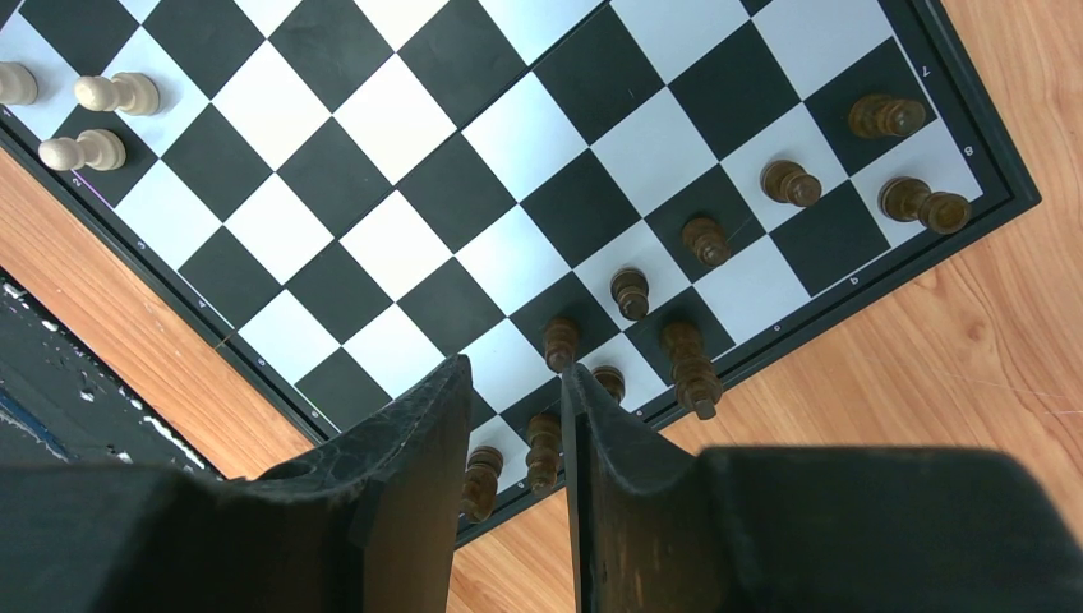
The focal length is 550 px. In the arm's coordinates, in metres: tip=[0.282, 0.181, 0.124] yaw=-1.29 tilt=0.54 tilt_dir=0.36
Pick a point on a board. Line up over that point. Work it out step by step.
Board: pixel (408, 169)
Going straight down, the gripper lands at: (534, 276)
Offset right in the picture ≈ -0.051 m
Offset up in the picture ≈ 0.045 m
Picture right, in the arm's axes = (cos(yaw), sin(yaw)) = (cos(-1.29), sin(-1.29)) = (0.277, -0.961)
Picture up, in the arm's axes = (-sin(yaw), cos(yaw)) = (0.961, 0.277)
Move = offset right × picture right + offset up × picture up = -0.051 × (0.277, -0.961) + 0.045 × (0.961, 0.277) = (0.029, 0.061) m
Goal = tip + move = (0.282, 0.181) + (0.029, 0.061) = (0.311, 0.242) m
Distance to move = √(0.029² + 0.061²) = 0.068 m
Lined up to begin with (within 0.02 m)? 0.068 ≥ 0.02, so no
